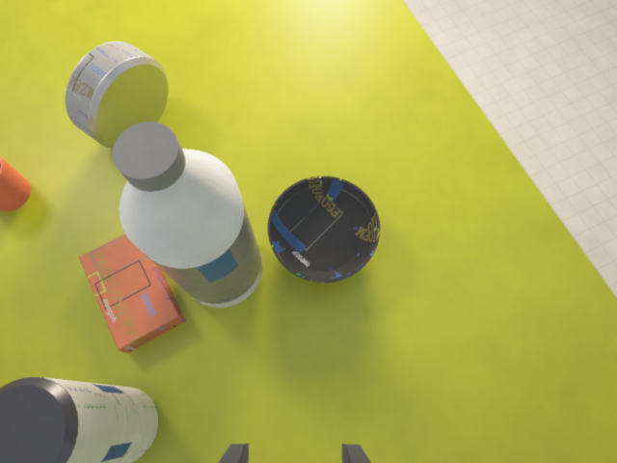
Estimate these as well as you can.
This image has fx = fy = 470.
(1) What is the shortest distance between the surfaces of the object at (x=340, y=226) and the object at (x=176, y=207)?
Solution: ~0.009 meters
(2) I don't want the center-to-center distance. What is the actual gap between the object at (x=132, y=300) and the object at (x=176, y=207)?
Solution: ~0.010 meters
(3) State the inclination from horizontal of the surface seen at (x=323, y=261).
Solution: ~0°
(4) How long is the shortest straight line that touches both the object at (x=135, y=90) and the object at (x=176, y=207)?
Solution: ~0.104 meters
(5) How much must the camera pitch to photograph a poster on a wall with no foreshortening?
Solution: ~69°
